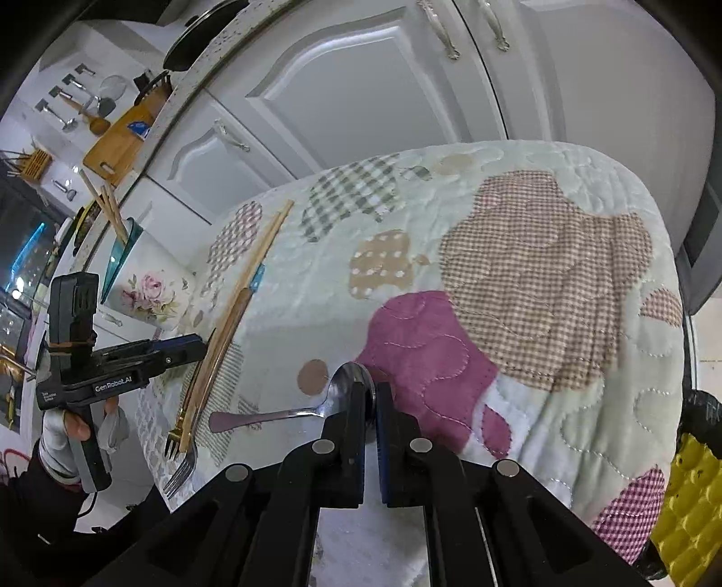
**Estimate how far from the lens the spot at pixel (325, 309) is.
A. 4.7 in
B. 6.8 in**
B. 6.8 in

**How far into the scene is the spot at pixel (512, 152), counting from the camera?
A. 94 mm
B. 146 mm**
B. 146 mm

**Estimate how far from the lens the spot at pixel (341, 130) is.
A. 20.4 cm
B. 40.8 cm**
B. 40.8 cm

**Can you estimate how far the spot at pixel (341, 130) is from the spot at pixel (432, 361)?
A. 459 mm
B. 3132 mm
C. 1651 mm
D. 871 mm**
A. 459 mm

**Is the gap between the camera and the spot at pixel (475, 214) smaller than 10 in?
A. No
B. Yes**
B. Yes

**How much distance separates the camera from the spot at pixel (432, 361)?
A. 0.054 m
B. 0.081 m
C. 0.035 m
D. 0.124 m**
D. 0.124 m

